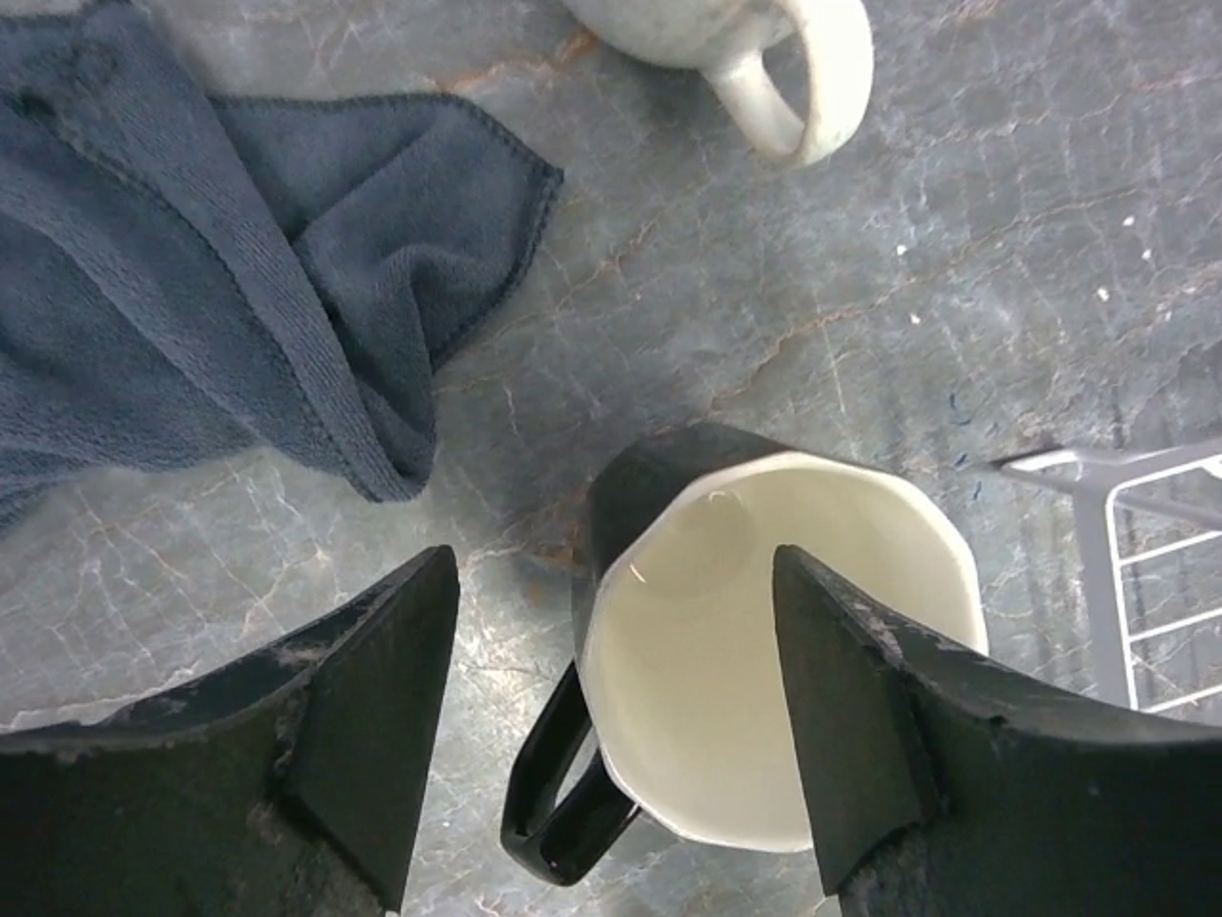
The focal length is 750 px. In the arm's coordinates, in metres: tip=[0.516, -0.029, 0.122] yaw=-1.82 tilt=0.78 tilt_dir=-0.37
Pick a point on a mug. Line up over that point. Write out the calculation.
Mug: pixel (673, 677)
Spot straight below the gripper: (580, 482)
Gap right in the image ~ 0.020 m
Gap up in the image ~ -0.042 m
Image right, in the arm's axes = (cos(yaw), sin(yaw)) = (cos(-1.82), sin(-1.82)) = (-0.247, -0.969)
Image up, in the arm's axes = (-sin(yaw), cos(yaw)) = (0.969, -0.247)
Move = gap right * image right + gap up * image up = 0.020 * (-0.247, -0.969) + (-0.042) * (0.969, -0.247) = (-0.046, -0.009) m
Target = tip + move = (0.516, -0.029) + (-0.046, -0.009) = (0.470, -0.038) m
Distance to move = sqrt((-0.046)**2 + (-0.009)**2) = 0.047 m
Lined up before moving (within 0.02 m)? 0.047 >= 0.02, so no
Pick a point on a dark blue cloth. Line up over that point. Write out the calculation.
Dark blue cloth: pixel (235, 276)
Spot straight below the gripper: (580, 482)
Gap right in the image ~ -0.094 m
Gap up in the image ~ 0.064 m
Image right, in the arm's axes = (cos(yaw), sin(yaw)) = (cos(-1.82), sin(-1.82)) = (-0.247, -0.969)
Image up, in the arm's axes = (-sin(yaw), cos(yaw)) = (0.969, -0.247)
Move = gap right * image right + gap up * image up = -0.094 * (-0.247, -0.969) + 0.064 * (0.969, -0.247) = (0.085, 0.075) m
Target = tip + move = (0.516, -0.029) + (0.085, 0.075) = (0.601, 0.046) m
Distance to move = sqrt(0.085**2 + 0.075**2) = 0.113 m
Lined up before moving (within 0.02 m)? 0.113 >= 0.02, so no
